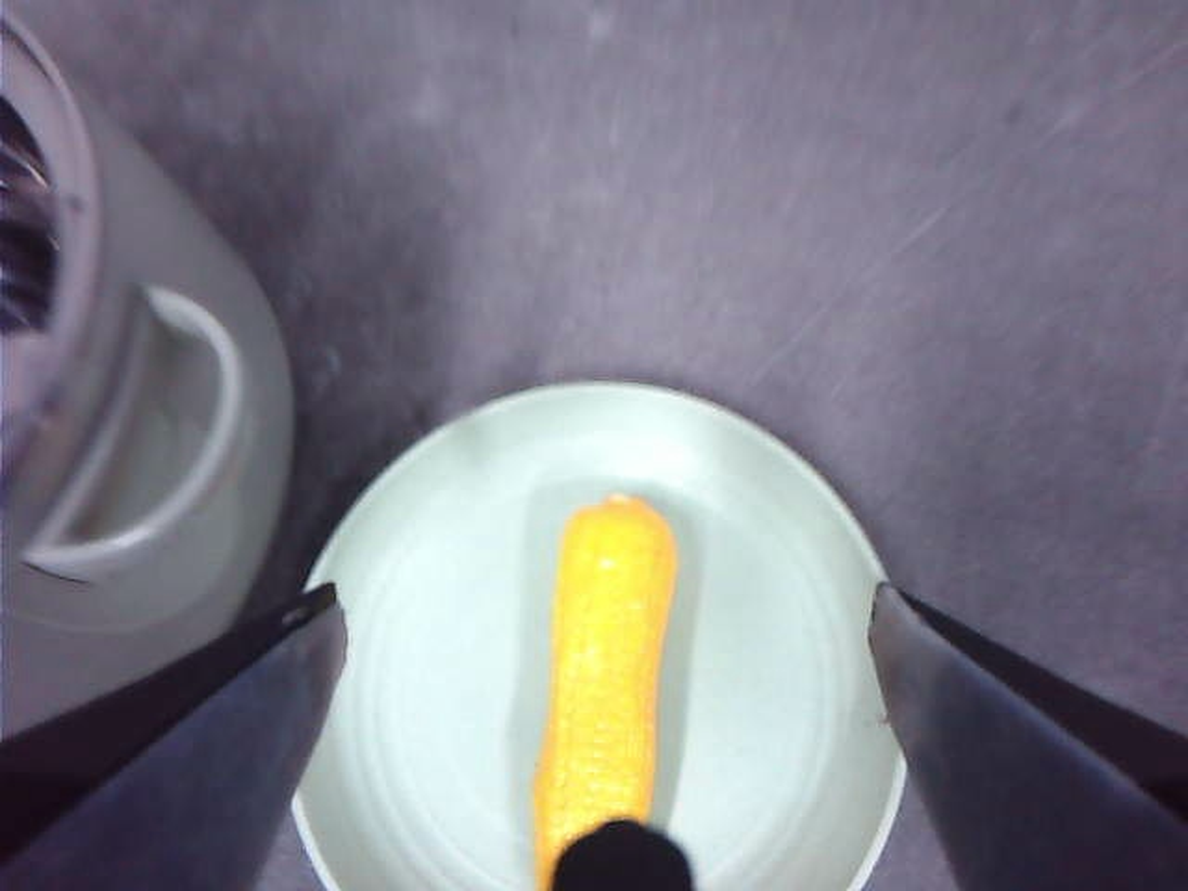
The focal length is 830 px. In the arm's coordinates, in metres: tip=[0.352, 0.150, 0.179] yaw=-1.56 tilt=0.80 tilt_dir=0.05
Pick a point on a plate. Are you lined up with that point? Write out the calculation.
Plate: pixel (782, 765)
Going straight down, the gripper lands at: (618, 709)
Gap right in the picture: about 0.053 m
Gap up in the picture: about -0.014 m
Picture right, in the arm's axes = (cos(yaw), sin(yaw)) = (cos(-1.56), sin(-1.56)) = (0.011, -1.000)
Picture up, in the arm's axes = (-sin(yaw), cos(yaw)) = (1.000, 0.011)
Move = gap right * picture right + gap up * picture up = 0.053 * (0.011, -1.000) + (-0.014) * (1.000, 0.011) = (-0.013, -0.053) m
New position = tip + move = (0.352, 0.150) + (-0.013, -0.053) = (0.339, 0.097) m
Distance to move = sqrt((-0.013)^2 + (-0.053)^2) = 0.055 m
Lined up (within 0.02 m)? 0.055 >= 0.02, so no
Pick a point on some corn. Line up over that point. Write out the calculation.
Corn: pixel (617, 574)
Going straight down, the gripper lands at: (618, 709)
Gap right in the picture: about -0.001 m
Gap up in the picture: about 0.039 m
Picture right, in the arm's axes = (cos(yaw), sin(yaw)) = (cos(-1.56), sin(-1.56)) = (0.011, -1.000)
Picture up, in the arm's axes = (-sin(yaw), cos(yaw)) = (1.000, 0.011)
Move = gap right * picture right + gap up * picture up = -0.001 * (0.011, -1.000) + 0.039 * (1.000, 0.011) = (0.039, 0.001) m
New position = tip + move = (0.352, 0.150) + (0.039, 0.001) = (0.391, 0.151) m
Distance to move = sqrt(0.039^2 + 0.001^2) = 0.039 m
Lined up before the move (within 0.02 m)? 0.039 >= 0.02, so no
